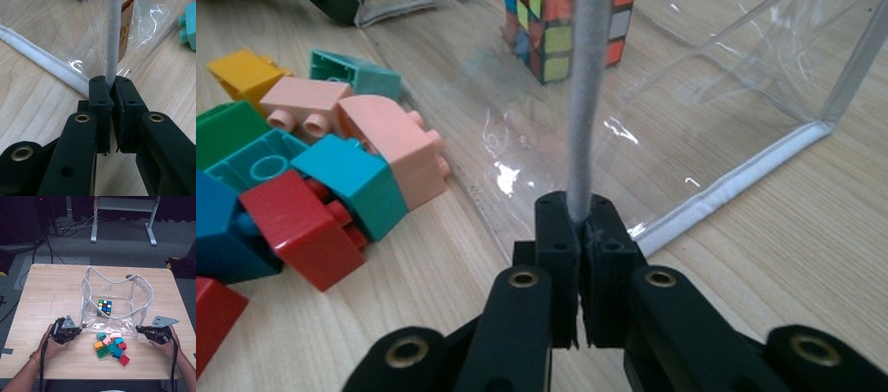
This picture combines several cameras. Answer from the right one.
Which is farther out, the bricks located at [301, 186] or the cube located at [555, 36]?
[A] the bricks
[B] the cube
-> [B] the cube
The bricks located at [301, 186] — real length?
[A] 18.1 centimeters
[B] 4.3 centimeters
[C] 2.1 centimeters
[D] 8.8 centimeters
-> [B] 4.3 centimeters
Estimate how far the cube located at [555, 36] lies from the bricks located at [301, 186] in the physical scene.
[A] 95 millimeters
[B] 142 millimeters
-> [B] 142 millimeters
